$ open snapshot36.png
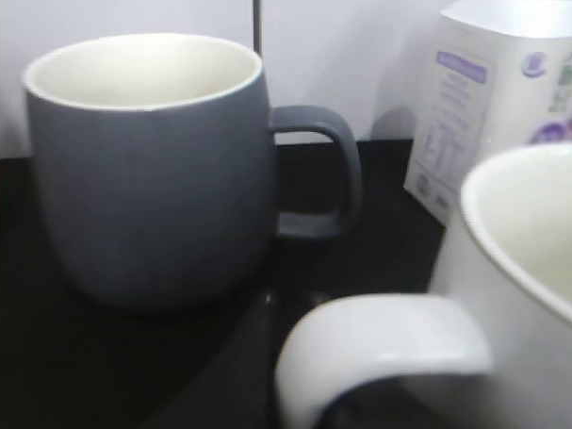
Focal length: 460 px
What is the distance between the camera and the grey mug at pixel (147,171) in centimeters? approximately 13.9 centimetres
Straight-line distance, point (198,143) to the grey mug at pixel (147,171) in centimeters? approximately 1.7 centimetres
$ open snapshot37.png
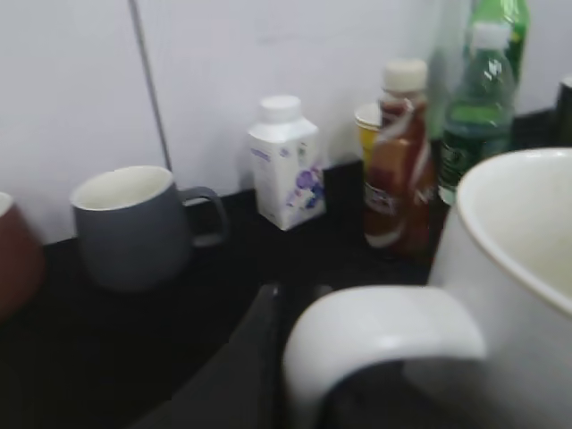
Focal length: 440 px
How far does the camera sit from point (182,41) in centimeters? approximately 44.5 centimetres
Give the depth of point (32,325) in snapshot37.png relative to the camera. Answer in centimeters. approximately 31.6 centimetres
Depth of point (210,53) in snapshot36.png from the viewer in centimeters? approximately 18.8 centimetres
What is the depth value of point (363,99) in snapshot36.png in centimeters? approximately 28.6 centimetres
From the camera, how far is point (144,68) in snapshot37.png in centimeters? approximately 43.6 centimetres
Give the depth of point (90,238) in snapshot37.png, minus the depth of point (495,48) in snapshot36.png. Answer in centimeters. 14.6 centimetres
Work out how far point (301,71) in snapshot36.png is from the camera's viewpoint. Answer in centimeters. approximately 27.0 centimetres
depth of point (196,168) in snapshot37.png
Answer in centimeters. approximately 49.7 centimetres
